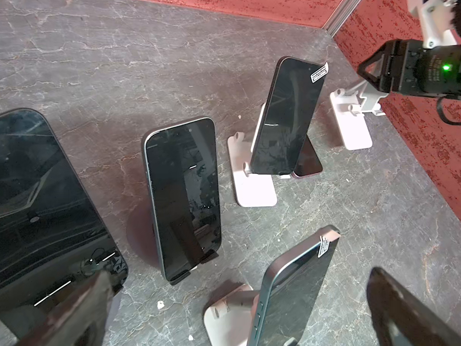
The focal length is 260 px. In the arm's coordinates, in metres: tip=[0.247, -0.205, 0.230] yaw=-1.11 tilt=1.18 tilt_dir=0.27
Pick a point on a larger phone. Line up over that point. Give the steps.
Larger phone: pixel (179, 148)
Spot straight below the gripper: (148, 326)
Error right in the image ≈ -0.016 m (as if seen from straight overhead; perspective puts the point's pixel right of the landing spot)
Error up in the image ≈ 0.112 m
Image right, in the arm's axes = (cos(yaw), sin(yaw)) = (cos(-1.11), sin(-1.11)) = (0.445, -0.896)
Image up, in the arm's axes = (-sin(yaw), cos(yaw)) = (0.896, 0.445)
Move = error right × image right + error up × image up = -0.016 × (0.445, -0.896) + 0.112 × (0.896, 0.445) = (0.093, 0.064) m
Target = tip + move = (0.247, -0.205) + (0.093, 0.064) = (0.340, -0.141) m
Distance to move = √(0.093² + 0.064²) = 0.113 m
Lined up before the move (within 0.02 m)? 0.113 ≥ 0.02, so no
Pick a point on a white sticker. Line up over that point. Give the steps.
White sticker: pixel (322, 71)
Spot straight below the gripper: (148, 326)
Error right in the image ≈ 0.137 m
Error up in the image ≈ 0.237 m
Image right, in the arm's axes = (cos(yaw), sin(yaw)) = (cos(-1.11), sin(-1.11)) = (0.445, -0.896)
Image up, in the arm's axes = (-sin(yaw), cos(yaw)) = (0.896, 0.445)
Move = error right × image right + error up × image up = 0.137 × (0.445, -0.896) + 0.237 × (0.896, 0.445) = (0.273, -0.017) m
Target = tip + move = (0.247, -0.205) + (0.273, -0.017) = (0.520, -0.222) m
Distance to move = √(0.273² + (-0.017)²) = 0.274 m
Lined up before the move (within 0.02 m)? 0.274 ≥ 0.02, so no
